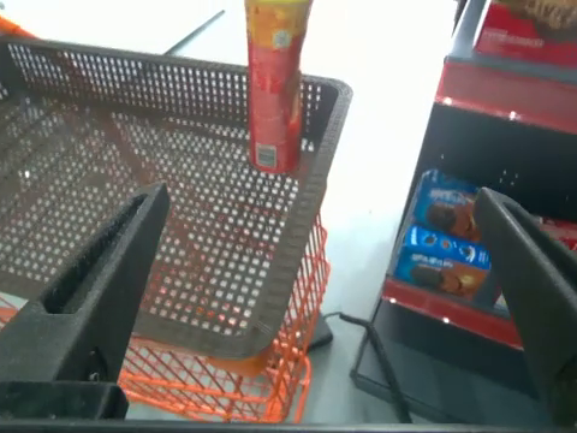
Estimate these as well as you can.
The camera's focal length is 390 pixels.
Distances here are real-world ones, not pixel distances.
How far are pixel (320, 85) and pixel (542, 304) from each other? Around 0.394 m.
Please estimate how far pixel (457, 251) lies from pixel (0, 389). Around 0.622 m.
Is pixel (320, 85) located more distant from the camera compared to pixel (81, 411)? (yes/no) Yes.
